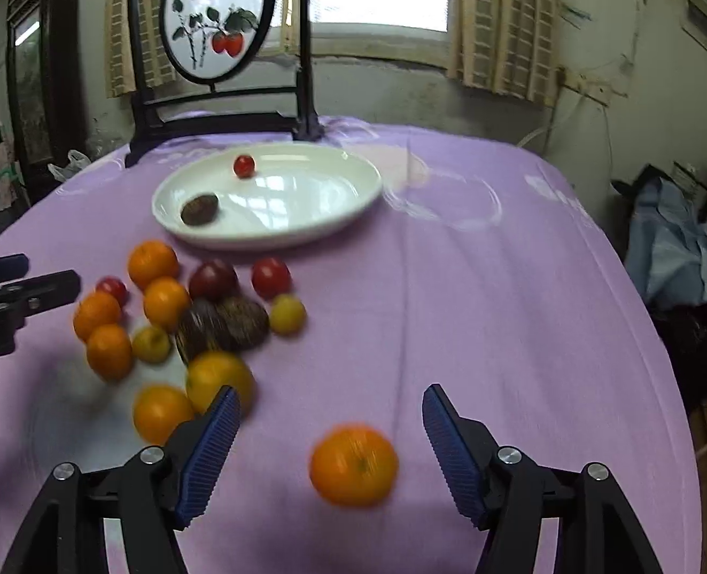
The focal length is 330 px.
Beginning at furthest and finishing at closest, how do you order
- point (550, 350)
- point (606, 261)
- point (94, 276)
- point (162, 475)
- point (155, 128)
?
point (155, 128) → point (606, 261) → point (94, 276) → point (550, 350) → point (162, 475)

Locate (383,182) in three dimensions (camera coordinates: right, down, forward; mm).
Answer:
(38, -129, 390)

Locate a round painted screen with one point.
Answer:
[216,26]

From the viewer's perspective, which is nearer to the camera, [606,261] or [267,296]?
[267,296]

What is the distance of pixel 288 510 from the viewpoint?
136 millimetres

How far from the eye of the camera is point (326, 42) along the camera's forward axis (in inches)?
35.16

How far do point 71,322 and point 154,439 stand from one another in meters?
0.17

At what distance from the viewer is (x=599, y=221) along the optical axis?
104.5cm

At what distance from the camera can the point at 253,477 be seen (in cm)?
14.7

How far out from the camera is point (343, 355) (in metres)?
0.21

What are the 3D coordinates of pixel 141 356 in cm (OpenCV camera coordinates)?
(-14.3, 4.6, 18.5)

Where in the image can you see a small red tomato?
(243, 166)

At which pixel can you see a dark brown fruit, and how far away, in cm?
(199, 209), 30.0 cm

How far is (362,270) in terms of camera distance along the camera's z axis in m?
0.28

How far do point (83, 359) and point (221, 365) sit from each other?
14.4cm

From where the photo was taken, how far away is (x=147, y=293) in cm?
20.7

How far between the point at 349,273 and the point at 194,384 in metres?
0.16

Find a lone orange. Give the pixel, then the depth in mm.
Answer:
(354, 464), 132 mm

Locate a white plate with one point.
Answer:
(331,209)

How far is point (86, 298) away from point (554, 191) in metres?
0.58

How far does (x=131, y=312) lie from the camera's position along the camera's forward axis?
0.23 m

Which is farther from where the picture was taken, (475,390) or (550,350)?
(550,350)
